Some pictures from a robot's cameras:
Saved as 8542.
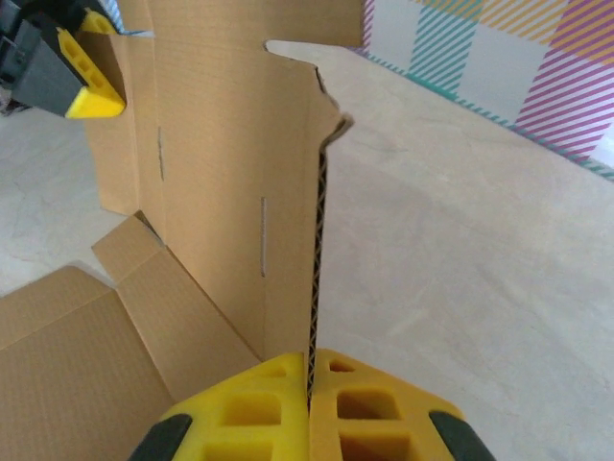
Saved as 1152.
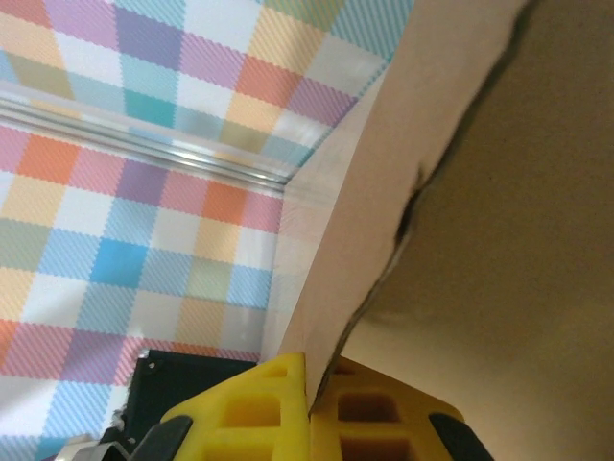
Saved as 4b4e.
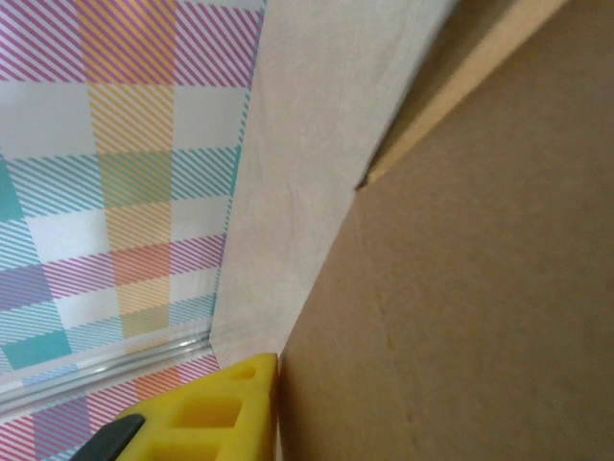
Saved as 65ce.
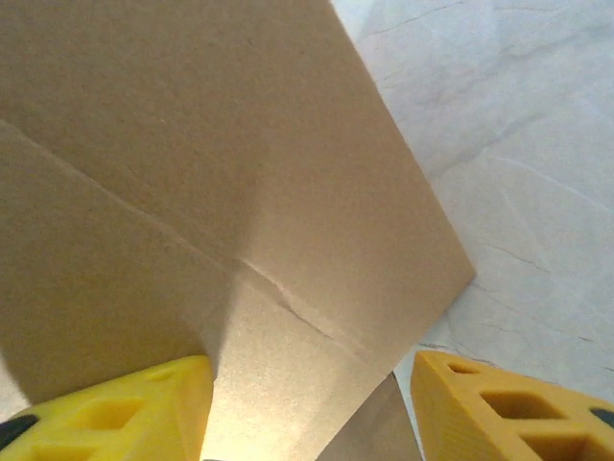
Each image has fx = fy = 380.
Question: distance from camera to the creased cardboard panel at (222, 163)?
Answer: 3 in

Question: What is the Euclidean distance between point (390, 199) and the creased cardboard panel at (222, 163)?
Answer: 2 in

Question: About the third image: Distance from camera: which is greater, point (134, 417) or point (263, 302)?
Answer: point (263, 302)

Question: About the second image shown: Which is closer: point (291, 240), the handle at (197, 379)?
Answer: the handle at (197, 379)

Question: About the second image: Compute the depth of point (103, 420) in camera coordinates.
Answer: 26 in

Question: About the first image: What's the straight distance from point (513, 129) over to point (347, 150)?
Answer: 8 in

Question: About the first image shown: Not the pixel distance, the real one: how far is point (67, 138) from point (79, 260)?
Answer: 8 in

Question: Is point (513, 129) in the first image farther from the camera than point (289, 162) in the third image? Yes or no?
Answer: yes

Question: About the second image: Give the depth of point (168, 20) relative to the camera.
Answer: 19 in

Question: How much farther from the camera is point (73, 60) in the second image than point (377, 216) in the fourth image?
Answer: 19 in

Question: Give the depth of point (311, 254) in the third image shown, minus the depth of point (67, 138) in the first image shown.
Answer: -2 in

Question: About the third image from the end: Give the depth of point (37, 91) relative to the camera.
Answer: 27 in

